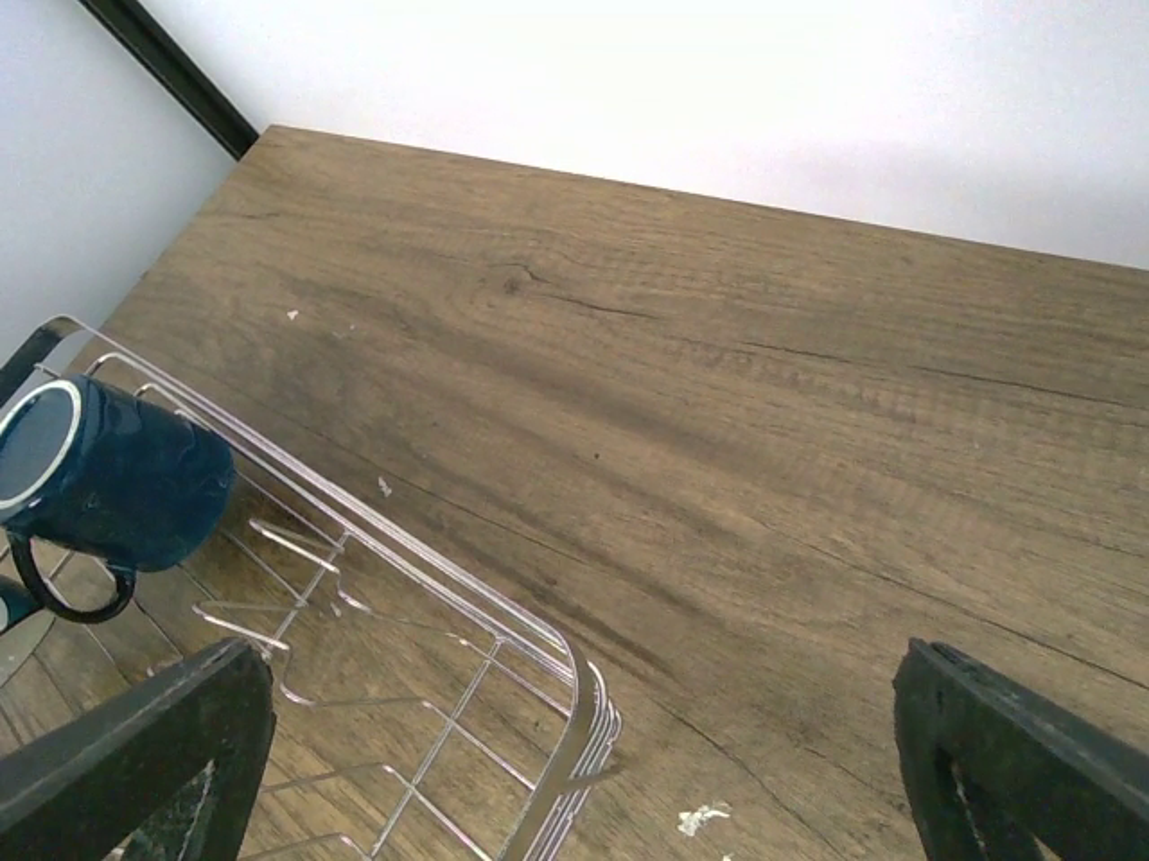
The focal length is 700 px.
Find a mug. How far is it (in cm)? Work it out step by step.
Pixel: (117, 479)
Endpoints: (47, 606), (143, 401)
Size in pixels = sqrt((143 - 47)^2 + (606 - 401)^2) = 226 px
True size: about 11.4 cm
Distance = focal length * true size / size in pixels = 700 * 11.4 / 226 = 35.3 cm
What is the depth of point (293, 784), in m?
0.33
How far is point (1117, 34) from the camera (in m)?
0.23
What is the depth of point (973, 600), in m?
0.26
